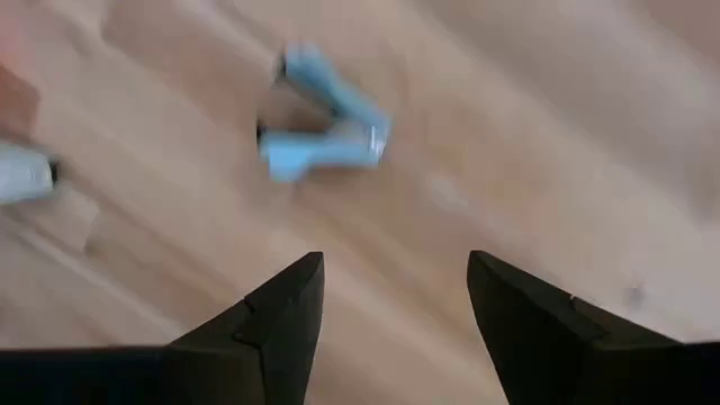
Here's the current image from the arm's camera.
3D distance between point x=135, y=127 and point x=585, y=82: 22.0 cm
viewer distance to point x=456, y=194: 18.0 cm
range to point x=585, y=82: 15.5 cm
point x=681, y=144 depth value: 15.9 cm
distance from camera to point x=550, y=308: 6.8 cm
